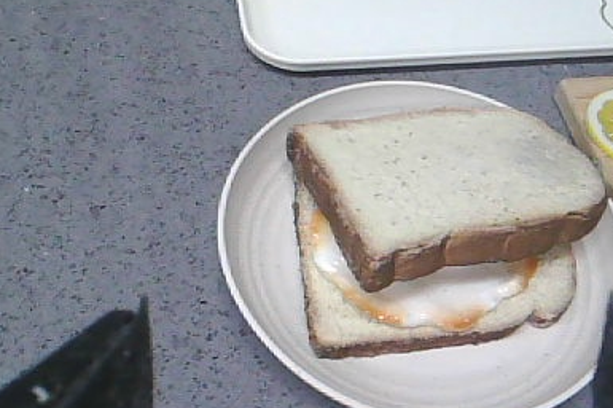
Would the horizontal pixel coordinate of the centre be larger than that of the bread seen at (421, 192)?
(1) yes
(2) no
(2) no

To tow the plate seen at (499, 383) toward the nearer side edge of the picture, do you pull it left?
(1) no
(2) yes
(1) no

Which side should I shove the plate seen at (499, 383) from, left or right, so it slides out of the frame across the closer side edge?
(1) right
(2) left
(2) left

